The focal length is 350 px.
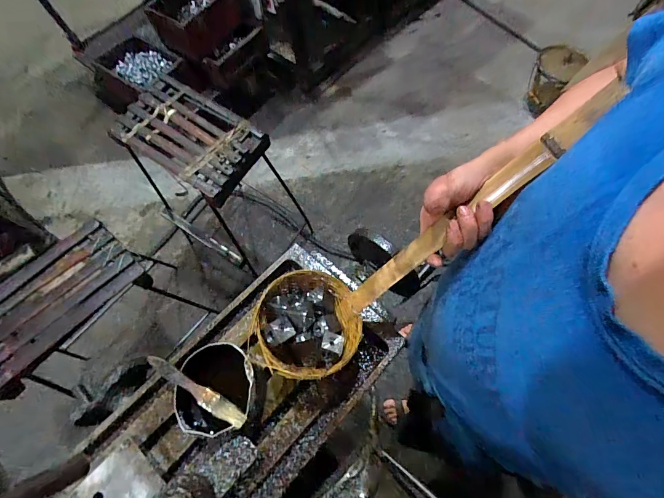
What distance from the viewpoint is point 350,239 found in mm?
628

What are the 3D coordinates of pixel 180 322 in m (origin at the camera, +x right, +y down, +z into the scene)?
(-0.635, 0.310, 1.499)

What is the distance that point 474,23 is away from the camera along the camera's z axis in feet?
6.959

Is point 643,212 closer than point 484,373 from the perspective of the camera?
Yes

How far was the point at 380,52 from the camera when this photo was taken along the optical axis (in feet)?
6.447

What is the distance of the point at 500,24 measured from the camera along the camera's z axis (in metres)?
2.270

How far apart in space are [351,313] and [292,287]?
9.0cm

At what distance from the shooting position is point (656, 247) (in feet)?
0.577

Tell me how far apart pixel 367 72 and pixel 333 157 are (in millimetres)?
576

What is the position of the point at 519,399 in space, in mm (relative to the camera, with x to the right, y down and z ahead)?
(146, 117, 269)

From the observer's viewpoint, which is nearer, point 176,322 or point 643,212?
point 643,212

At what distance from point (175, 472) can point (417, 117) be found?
5.997ft

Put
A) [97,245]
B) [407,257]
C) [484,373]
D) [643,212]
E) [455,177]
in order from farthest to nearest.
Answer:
[97,245]
[407,257]
[455,177]
[484,373]
[643,212]

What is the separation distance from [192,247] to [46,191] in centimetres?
78.0

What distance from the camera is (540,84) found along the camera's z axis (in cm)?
163.4

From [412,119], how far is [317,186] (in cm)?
65.1

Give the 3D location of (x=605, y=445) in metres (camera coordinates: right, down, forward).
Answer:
(0.157, 0.113, 0.196)

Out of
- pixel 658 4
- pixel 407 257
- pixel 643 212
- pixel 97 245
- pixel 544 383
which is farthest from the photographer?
pixel 658 4

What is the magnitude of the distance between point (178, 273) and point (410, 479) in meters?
1.358

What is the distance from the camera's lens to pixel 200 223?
1.662 meters

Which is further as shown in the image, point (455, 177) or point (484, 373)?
point (455, 177)

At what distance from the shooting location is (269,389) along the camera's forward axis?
1.607ft

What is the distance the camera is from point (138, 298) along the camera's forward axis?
142.6 cm
